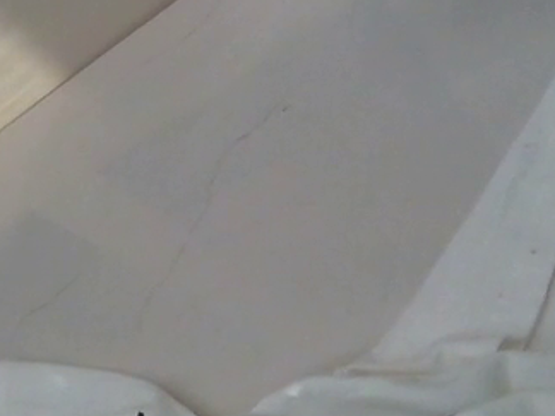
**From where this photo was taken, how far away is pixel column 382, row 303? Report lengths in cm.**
37.3

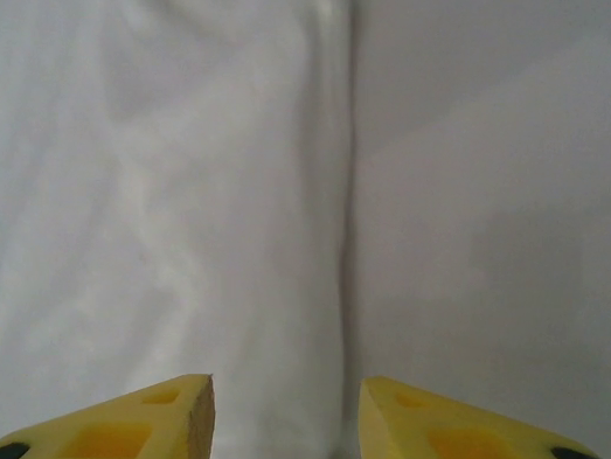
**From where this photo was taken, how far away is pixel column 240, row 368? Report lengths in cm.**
16.6

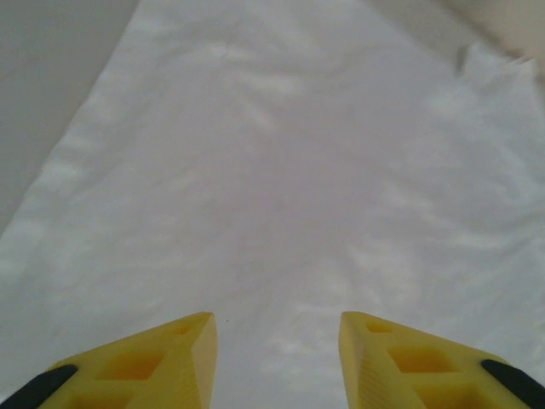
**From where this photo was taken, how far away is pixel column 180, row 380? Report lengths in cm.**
6.3

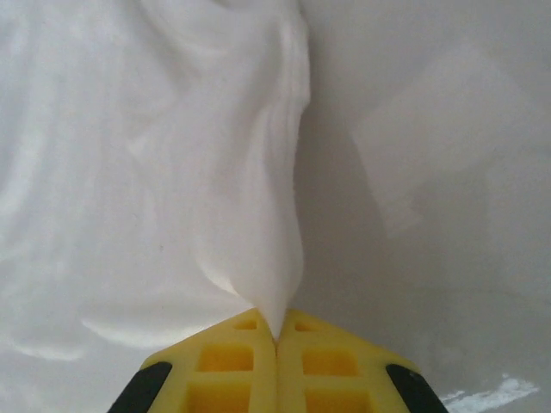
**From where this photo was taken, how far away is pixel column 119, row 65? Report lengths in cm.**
21.1

